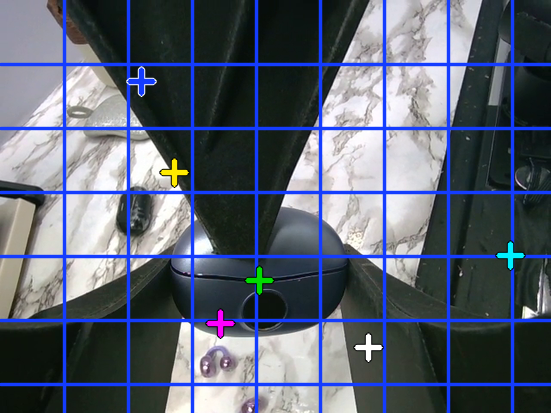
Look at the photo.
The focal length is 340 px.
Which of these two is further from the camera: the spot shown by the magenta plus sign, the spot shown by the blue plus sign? spot shown by the magenta plus sign
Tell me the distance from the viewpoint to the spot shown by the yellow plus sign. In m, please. 0.086
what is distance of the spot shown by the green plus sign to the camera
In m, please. 0.108
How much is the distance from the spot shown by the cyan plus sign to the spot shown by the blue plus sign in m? 0.321
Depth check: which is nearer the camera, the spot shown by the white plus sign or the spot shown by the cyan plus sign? spot shown by the white plus sign
